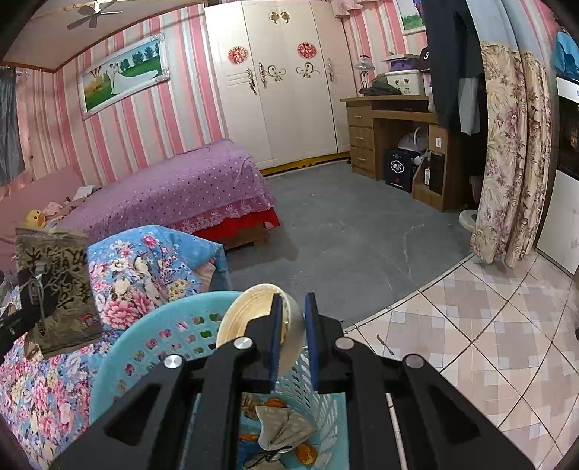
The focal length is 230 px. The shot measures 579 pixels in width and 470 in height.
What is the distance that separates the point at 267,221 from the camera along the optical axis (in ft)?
3.702

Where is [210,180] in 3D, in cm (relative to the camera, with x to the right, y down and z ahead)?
(-35.4, -24.7, 97.5)

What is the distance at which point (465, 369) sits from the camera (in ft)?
1.478

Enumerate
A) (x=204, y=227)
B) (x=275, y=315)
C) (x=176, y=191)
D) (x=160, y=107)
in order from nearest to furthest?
(x=275, y=315) → (x=176, y=191) → (x=204, y=227) → (x=160, y=107)

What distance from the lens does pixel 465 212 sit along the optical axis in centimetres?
112.2

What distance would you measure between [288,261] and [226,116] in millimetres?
1735

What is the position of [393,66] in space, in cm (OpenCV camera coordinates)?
(87.8, -145.4, 142.0)

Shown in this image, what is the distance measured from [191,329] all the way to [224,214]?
2.798 feet

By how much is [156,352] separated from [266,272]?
0.845 metres

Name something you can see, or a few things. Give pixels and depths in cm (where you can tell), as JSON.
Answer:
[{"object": "wooden desk", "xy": [388, 129], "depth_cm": 162.6}, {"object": "cream paper cup", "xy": [254, 312]}, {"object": "purple bed", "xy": [172, 189], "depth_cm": 93.9}, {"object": "flowered curtain", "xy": [511, 154]}, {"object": "basket", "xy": [150, 330], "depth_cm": 21.3}]

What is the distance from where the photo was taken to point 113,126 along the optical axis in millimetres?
2053

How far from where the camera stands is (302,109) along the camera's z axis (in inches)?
88.28

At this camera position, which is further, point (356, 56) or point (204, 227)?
point (356, 56)

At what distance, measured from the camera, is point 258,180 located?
102.0 cm

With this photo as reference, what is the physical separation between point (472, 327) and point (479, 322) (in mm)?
45

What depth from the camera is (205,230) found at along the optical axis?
3.486 ft

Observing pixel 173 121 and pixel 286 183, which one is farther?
pixel 173 121

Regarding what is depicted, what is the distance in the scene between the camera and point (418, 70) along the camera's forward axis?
120.0 centimetres
